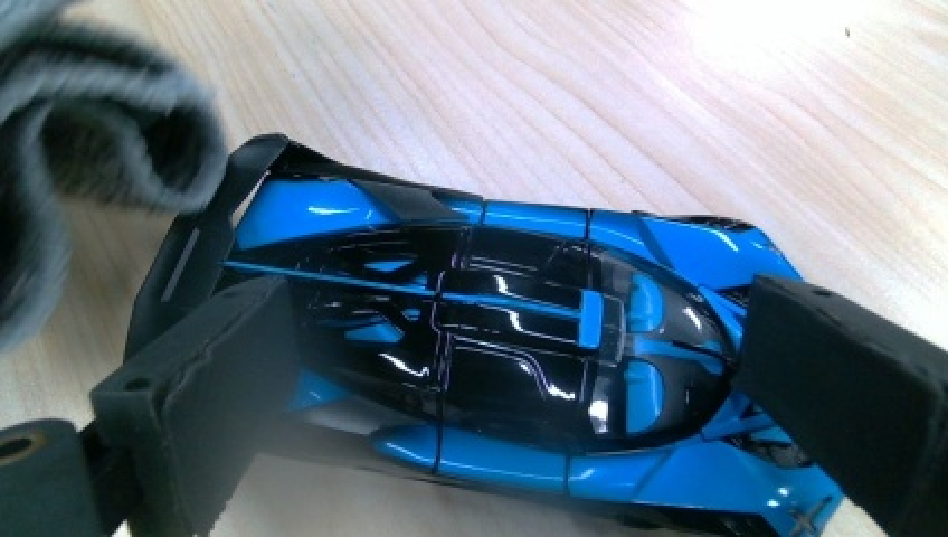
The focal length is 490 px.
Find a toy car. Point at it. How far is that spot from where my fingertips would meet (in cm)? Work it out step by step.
Where the fingertips would meet: at (511, 296), depth ≈ 11.2 cm
Toy car: at (517, 330), depth ≈ 9.1 cm
Forward = object depth − fingertip depth = 9.1 − 11.2 = -2.1 cm
Right of the fingertips ≈ -0.1 cm
Down from the fingertips ≈ 0.5 cm
Total distance = √(forward² + right² + down²) = √((-2.1)² + (-0.1)² + 0.5²) = 2.2 cm
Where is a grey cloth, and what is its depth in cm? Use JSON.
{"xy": [126, 139], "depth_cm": 9.7}
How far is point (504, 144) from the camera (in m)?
0.15
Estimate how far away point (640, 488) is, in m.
0.09
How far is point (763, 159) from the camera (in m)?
0.15
